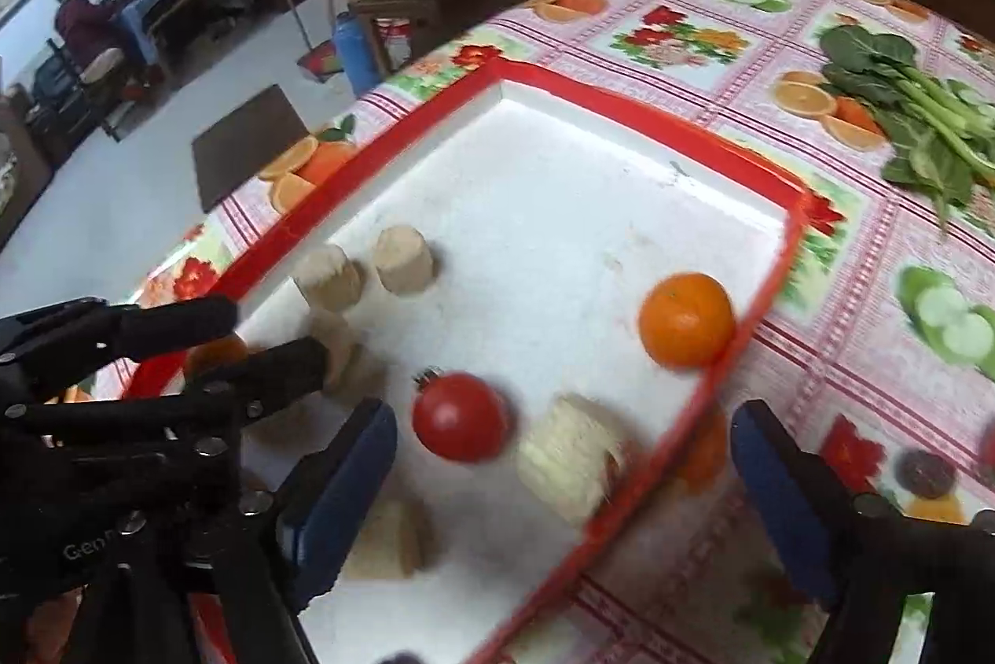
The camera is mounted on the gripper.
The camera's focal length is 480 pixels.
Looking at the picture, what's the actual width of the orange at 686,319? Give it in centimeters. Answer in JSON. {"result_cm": 3}
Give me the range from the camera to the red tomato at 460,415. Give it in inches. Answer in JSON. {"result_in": 6}
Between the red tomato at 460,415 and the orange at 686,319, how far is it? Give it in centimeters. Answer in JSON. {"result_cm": 8}
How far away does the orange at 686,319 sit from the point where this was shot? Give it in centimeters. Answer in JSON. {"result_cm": 16}
